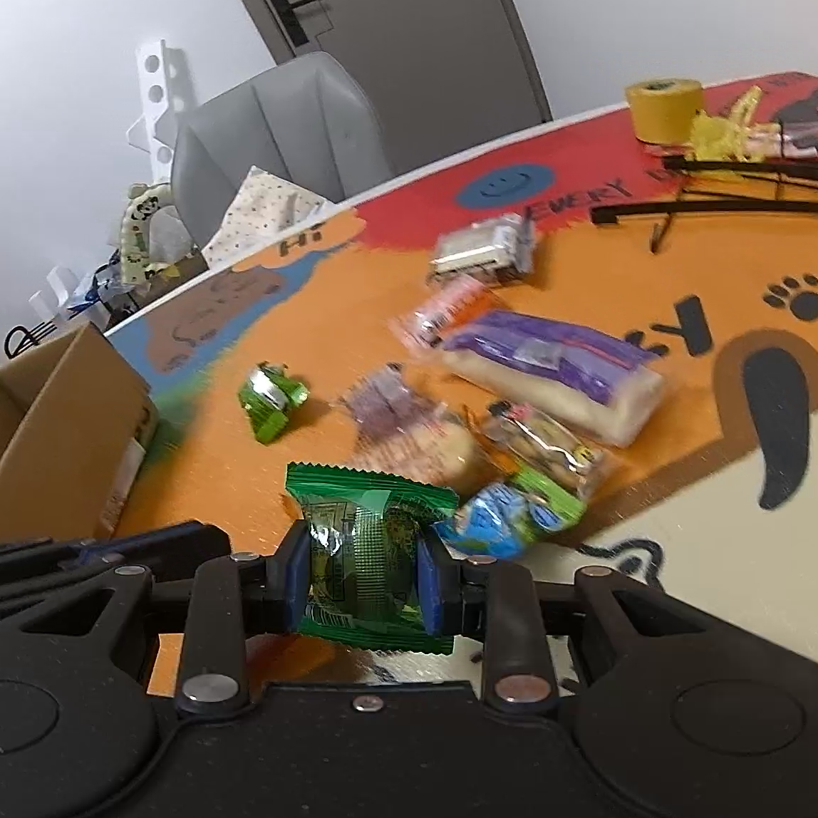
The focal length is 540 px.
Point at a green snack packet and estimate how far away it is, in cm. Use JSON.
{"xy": [366, 518], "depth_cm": 13.3}
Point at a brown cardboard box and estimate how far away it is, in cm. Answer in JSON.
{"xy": [41, 454], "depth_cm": 28.3}
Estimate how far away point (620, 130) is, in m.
0.46
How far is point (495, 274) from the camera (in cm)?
33.6
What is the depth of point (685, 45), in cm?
74.4
